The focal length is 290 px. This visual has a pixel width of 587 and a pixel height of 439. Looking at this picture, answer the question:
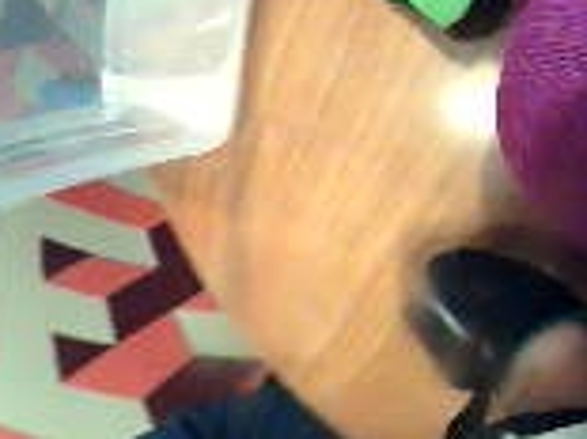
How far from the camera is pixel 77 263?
4.210ft

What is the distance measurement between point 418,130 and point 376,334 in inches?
3.58

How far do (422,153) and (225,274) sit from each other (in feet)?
0.500

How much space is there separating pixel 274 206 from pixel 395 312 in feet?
0.245

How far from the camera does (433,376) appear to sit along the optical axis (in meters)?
0.110

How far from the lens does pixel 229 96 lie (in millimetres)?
130

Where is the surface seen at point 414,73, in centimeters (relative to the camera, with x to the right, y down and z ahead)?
(3.7, -4.7, 8.2)

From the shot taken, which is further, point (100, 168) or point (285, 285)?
point (285, 285)

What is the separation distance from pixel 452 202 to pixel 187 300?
145.2cm

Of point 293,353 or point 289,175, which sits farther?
point 293,353

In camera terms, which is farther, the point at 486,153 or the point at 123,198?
the point at 123,198

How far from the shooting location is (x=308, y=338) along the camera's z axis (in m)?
0.159

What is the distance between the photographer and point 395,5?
77 millimetres

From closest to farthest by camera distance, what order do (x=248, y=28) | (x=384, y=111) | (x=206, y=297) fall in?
(x=384, y=111) < (x=248, y=28) < (x=206, y=297)

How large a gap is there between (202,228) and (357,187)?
0.128m

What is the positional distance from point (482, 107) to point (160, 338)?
53.79 inches

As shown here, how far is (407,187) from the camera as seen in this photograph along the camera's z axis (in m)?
0.096

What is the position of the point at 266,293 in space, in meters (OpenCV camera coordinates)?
(-0.016, 0.043, 0.172)

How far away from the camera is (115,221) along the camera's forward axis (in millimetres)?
1545

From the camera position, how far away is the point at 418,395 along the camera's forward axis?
0.389ft

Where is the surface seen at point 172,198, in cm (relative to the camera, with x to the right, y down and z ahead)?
(-9.4, -1.6, 22.1)

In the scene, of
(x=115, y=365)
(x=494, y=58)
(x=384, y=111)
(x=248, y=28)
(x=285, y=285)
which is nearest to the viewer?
(x=494, y=58)

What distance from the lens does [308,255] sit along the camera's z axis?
0.455 ft
